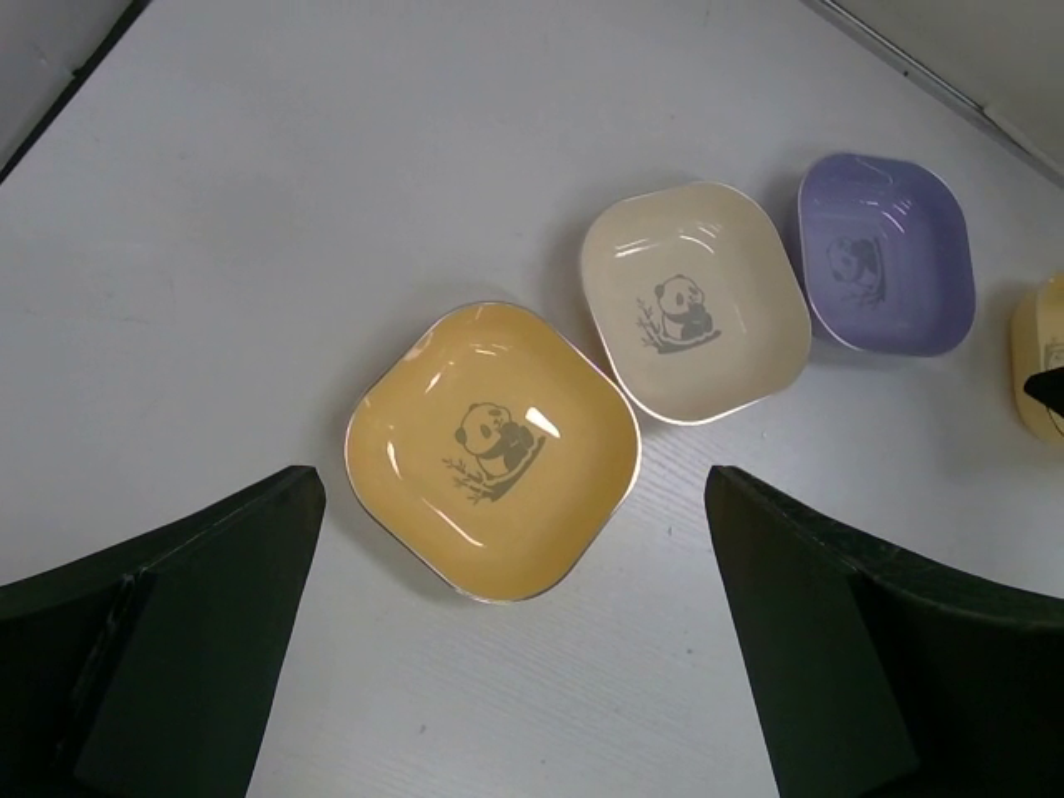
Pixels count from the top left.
**Which way along the image's horizontal axis does the cream plate at column 692, row 291 need to go to meet the purple plate at column 881, row 253? Reply with left or right.**
Right

**Check this for me: is the cream plate at column 692, row 291 narrower than 0.29 m? Reply YES or NO.**
YES

